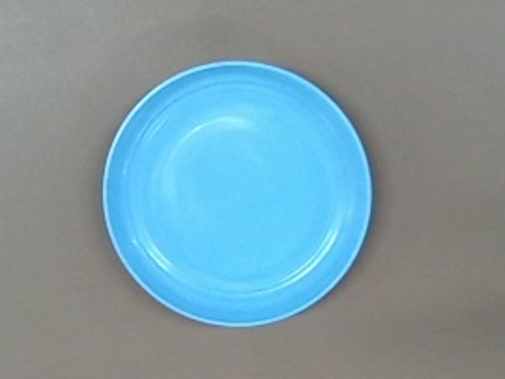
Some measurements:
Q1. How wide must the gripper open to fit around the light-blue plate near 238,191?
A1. The real-world width of the light-blue plate near 238,191 is close to 20.0 centimeters.

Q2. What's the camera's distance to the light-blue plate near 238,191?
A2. The light-blue plate near 238,191 sits 55.1 centimeters from the camera.

